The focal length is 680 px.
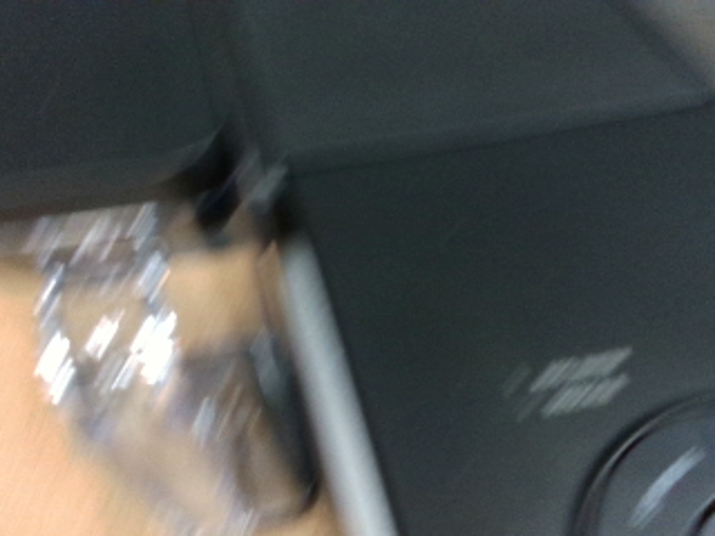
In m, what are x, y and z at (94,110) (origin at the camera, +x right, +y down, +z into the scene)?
(-0.062, -0.036, 0.157)

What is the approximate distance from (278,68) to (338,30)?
0.022m

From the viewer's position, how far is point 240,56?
0.171 meters

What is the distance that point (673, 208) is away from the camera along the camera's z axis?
138 millimetres

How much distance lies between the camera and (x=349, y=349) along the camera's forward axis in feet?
0.385

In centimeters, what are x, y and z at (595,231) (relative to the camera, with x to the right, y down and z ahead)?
(4.4, -0.7, 13.4)

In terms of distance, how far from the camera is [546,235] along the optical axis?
0.438 feet

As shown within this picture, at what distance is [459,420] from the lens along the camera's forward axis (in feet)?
0.356

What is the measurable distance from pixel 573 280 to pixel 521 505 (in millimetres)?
44

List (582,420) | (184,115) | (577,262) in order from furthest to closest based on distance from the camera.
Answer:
(184,115)
(577,262)
(582,420)

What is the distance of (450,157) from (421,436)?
66 mm

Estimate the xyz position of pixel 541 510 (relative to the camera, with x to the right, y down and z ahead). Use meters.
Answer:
(0.025, 0.035, 0.100)

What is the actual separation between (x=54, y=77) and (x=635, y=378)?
0.144 metres

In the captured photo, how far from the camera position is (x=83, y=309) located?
0.540 feet

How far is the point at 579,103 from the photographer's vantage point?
16.0 cm

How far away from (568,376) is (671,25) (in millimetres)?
115

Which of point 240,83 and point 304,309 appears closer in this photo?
point 304,309

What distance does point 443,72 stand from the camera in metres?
0.167

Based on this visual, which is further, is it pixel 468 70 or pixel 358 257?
pixel 468 70

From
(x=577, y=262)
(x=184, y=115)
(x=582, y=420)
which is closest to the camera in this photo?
(x=582, y=420)

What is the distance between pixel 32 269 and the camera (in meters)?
0.162
